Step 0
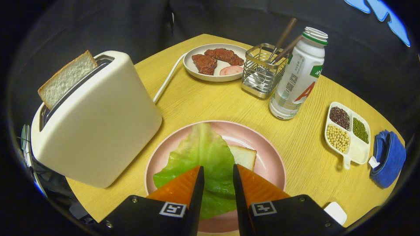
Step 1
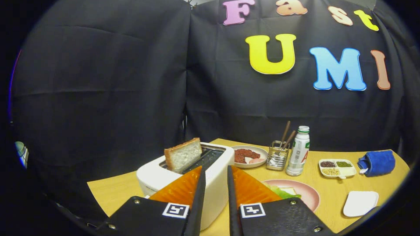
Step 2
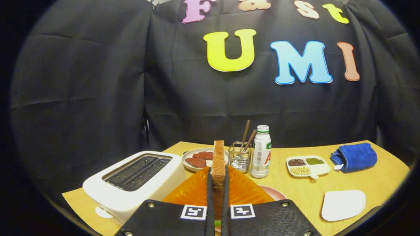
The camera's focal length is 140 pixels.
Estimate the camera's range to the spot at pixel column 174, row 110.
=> 89.5 centimeters
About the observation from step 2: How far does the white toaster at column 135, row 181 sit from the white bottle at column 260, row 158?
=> 36.6 centimeters
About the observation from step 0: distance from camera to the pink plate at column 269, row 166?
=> 18.7 centimeters
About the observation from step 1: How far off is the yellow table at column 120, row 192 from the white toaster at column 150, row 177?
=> 30.4 centimeters
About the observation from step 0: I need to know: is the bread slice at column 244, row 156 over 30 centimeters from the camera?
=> No
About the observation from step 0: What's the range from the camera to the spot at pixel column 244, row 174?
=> 11.8 centimeters
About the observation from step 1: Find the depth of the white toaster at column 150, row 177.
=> 17.0 centimeters
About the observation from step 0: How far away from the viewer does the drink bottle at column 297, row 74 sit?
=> 16.5 centimeters
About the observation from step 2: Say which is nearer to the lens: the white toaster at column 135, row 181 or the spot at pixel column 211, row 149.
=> The white toaster at column 135, row 181
